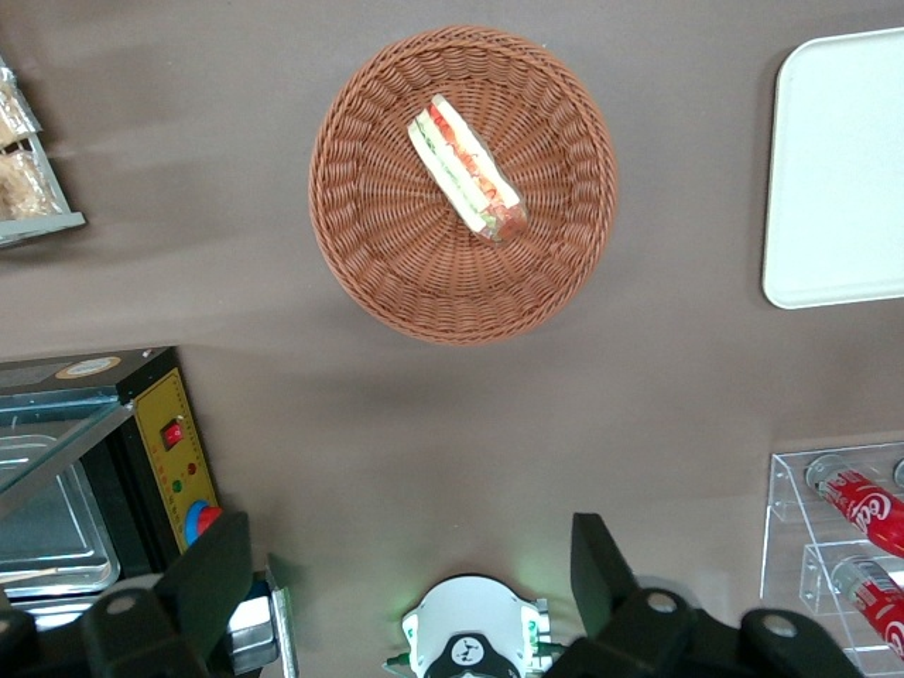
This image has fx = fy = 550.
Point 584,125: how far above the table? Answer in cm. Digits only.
5.3
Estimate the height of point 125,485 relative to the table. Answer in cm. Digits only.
13.5
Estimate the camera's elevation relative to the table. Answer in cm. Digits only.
59.5
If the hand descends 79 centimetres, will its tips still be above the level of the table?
No.
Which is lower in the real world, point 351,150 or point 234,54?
point 234,54
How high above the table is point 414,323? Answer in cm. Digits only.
4.7
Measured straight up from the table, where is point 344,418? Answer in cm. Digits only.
0.0
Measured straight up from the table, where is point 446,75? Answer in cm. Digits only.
1.9
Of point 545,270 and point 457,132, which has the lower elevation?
point 545,270
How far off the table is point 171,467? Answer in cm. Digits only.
7.7
